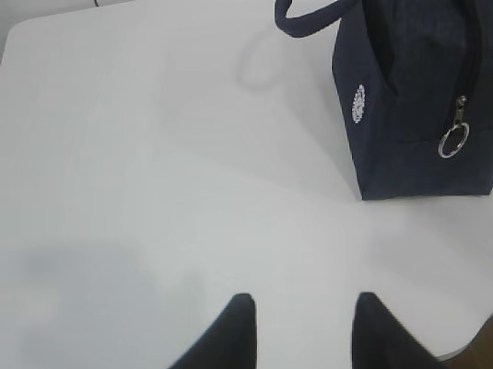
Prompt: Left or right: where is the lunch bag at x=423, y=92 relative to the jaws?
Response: Right.

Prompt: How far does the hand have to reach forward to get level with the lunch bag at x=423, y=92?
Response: 23 centimeters.

